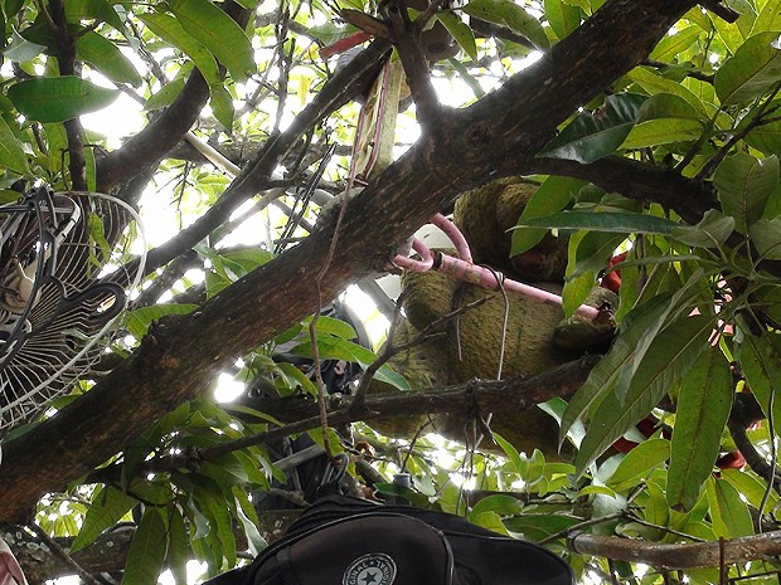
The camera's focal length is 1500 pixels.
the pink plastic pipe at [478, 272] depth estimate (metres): 2.4
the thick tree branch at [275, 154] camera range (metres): 2.3
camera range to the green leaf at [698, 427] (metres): 1.8
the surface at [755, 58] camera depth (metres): 1.7
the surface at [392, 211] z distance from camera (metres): 1.9
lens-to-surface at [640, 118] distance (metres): 1.7
